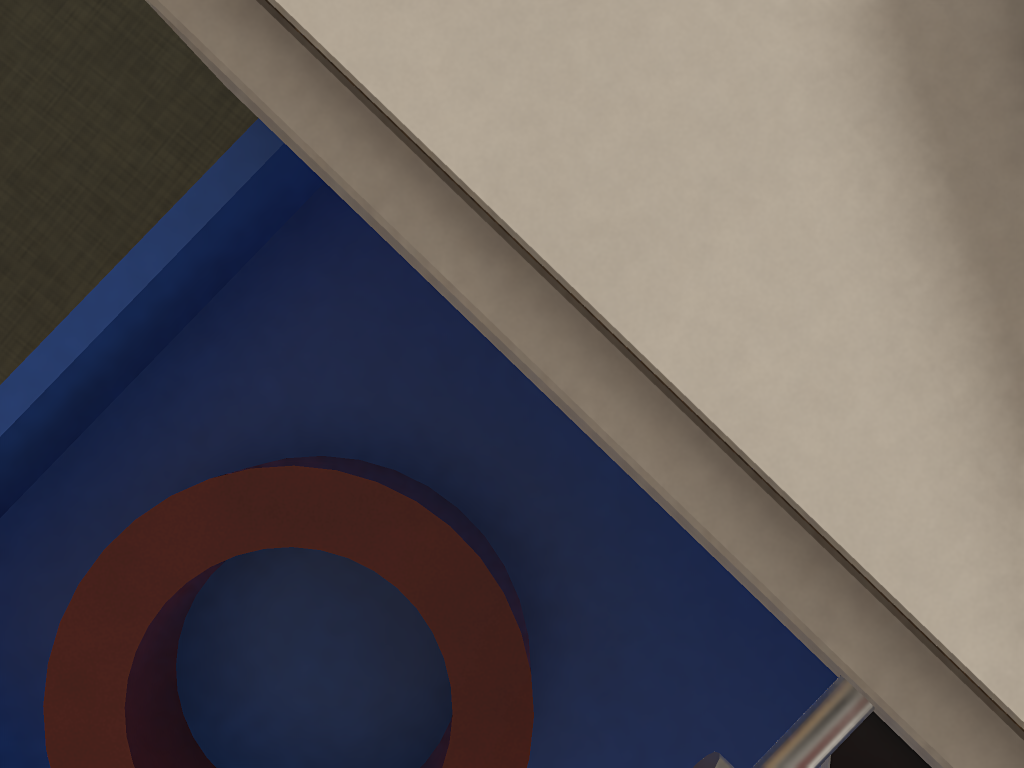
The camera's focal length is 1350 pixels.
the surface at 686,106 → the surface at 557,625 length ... 20.3 cm.
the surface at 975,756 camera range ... 19.8 cm.
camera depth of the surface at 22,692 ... 36.2 cm.
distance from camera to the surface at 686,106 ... 18.8 cm.
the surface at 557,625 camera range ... 36.2 cm.
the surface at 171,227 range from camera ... 30.2 cm.
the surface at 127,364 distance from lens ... 34.4 cm.
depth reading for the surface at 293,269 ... 36.2 cm.
